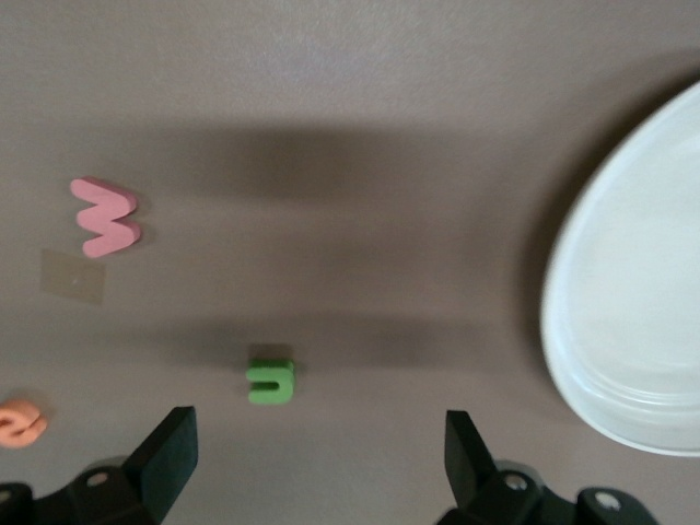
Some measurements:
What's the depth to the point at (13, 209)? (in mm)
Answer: 193 millimetres
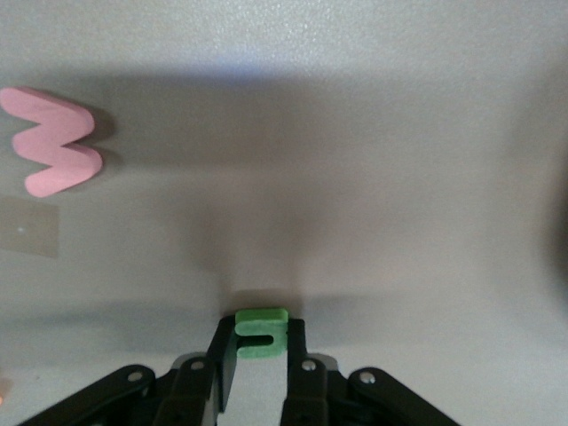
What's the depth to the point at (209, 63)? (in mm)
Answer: 115 millimetres
